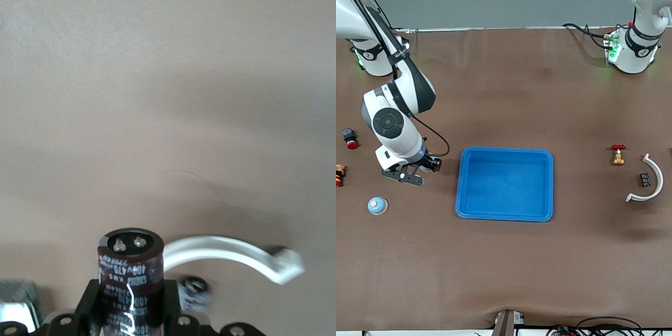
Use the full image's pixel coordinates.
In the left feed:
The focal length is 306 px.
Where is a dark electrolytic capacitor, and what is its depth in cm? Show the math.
Pixel: (131, 295)
Edge pixels: (102, 296), (163, 296)
Size in pixels = 163 - 102 = 61 px
Real size ~ 2.8 cm
Distance from the camera = focal length * real size / size in pixels = 306 * 2.8 / 61 = 14.0 cm
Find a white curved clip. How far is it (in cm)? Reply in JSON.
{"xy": [235, 254], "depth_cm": 26.1}
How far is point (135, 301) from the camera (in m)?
0.133
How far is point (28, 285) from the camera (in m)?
0.322
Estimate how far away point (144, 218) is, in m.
0.286
